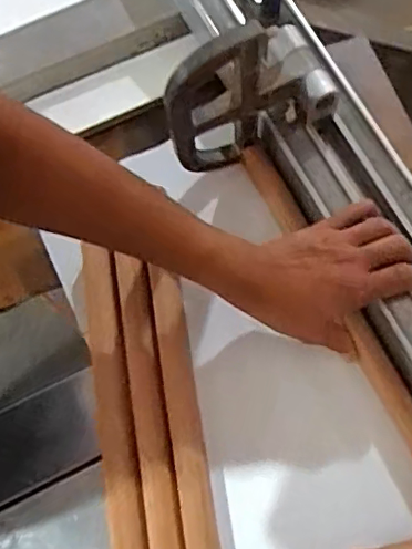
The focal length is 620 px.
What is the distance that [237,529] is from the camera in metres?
0.50

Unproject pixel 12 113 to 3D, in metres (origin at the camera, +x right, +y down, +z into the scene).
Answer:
(-0.121, -0.102, 0.390)

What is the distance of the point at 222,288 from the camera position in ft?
1.56

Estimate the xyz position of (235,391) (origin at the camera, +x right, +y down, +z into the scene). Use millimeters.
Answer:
(26, 100, 540)

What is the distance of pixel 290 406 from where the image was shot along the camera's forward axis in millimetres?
530

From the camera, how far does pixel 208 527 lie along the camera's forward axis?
499 millimetres

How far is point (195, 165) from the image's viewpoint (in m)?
0.58

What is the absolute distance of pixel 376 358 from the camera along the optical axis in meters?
0.53

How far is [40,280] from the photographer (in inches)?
24.63

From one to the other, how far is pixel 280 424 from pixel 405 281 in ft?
0.52

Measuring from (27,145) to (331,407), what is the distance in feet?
1.05

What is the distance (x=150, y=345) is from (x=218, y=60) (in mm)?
250

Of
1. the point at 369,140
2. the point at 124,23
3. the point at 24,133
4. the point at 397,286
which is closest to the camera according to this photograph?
the point at 24,133

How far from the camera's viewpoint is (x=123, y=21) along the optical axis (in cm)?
67.3

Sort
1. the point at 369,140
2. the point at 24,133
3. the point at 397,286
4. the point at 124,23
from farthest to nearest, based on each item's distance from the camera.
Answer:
the point at 124,23
the point at 369,140
the point at 397,286
the point at 24,133

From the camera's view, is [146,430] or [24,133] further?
[146,430]

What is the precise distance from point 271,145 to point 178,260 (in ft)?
0.58

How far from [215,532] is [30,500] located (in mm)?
154

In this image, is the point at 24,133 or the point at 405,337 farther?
the point at 405,337

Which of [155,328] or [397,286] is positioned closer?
[397,286]

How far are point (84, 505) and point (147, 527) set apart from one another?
62 mm

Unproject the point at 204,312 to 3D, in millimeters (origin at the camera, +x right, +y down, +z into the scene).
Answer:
(-1, 35, 586)

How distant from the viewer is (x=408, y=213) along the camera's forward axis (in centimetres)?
51.9
